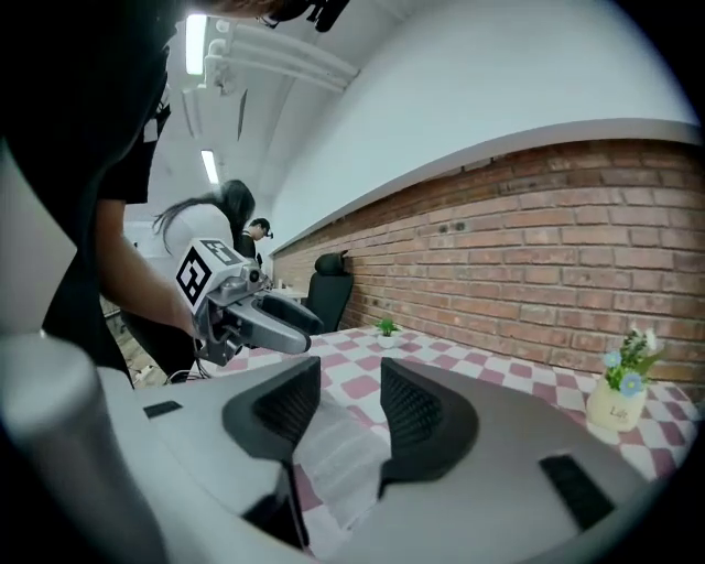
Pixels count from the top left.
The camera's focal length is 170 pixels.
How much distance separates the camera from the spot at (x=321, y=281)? 122.6 centimetres.
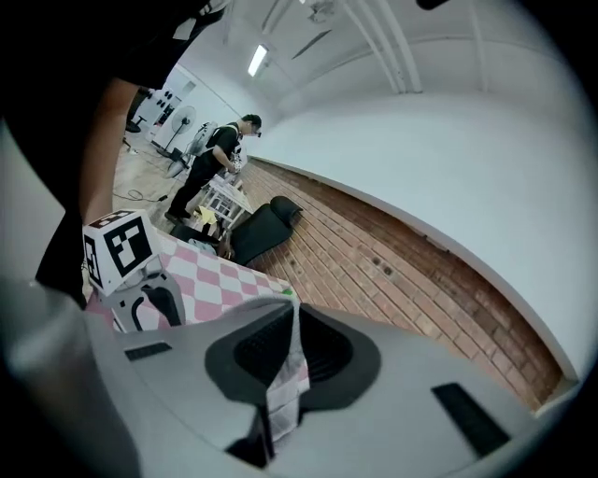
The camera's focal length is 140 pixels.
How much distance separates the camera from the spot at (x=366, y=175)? 72.0 centimetres.
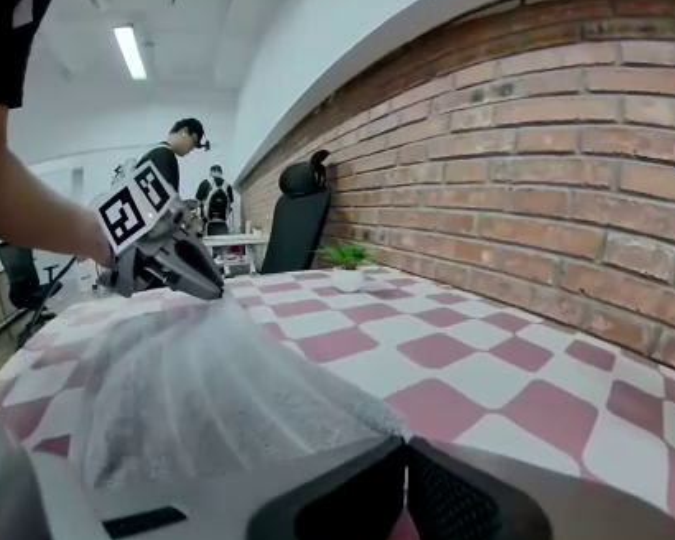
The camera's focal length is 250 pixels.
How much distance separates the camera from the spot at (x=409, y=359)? 23.5 centimetres.
